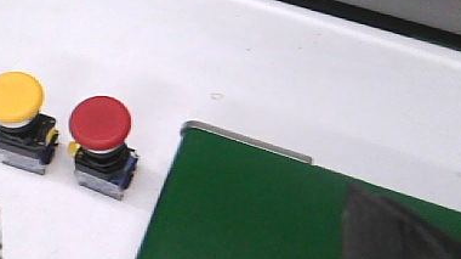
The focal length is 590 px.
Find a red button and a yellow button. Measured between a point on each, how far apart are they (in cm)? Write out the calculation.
Red button: pixel (101, 122), depth ≈ 36.4 cm
Yellow button: pixel (12, 97), depth ≈ 37.3 cm
Difference across the image ≈ 5.8 cm
Depth difference = 37.3 - 36.4 = 0.9 cm
Straight-line distance = √(difference across the image² + depth difference²) = √(5.8² + 0.9²) = 5.9 cm
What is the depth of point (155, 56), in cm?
48.5
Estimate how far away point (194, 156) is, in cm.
35.7
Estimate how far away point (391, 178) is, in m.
0.42
